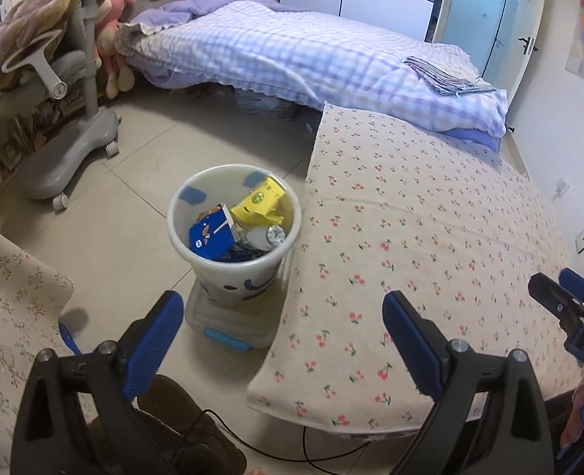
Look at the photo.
Is point x=127, y=87 farther from the camera than point x=163, y=167?
1. No 2. Yes
2
Is point x=121, y=269 farther from the camera than the bin at x=234, y=232?
1. No 2. Yes
2
Is point x=189, y=125 farther from the camera than the trash at x=257, y=204?
1. No 2. Yes
2
Is point x=397, y=196 farther from the camera than point x=127, y=106?
1. No 2. Yes
1
How far from the camera would you say point x=436, y=101 is?
1. 682 mm 2. 446 mm 3. 292 mm 4. 191 mm
2
How far is the trash at x=257, y=204 from the bin at x=234, y=232?
1. 32 mm 2. 56 mm
2
how far between point x=397, y=196 and point x=163, y=167
1. 382 mm 2. 779 mm 3. 1590 mm
2
